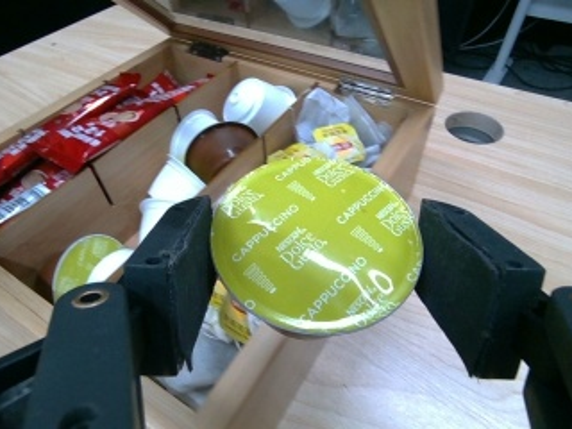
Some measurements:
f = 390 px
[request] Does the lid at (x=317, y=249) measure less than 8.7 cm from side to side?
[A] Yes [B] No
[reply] [A] Yes
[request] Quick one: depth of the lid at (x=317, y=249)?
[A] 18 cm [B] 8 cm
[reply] [B] 8 cm
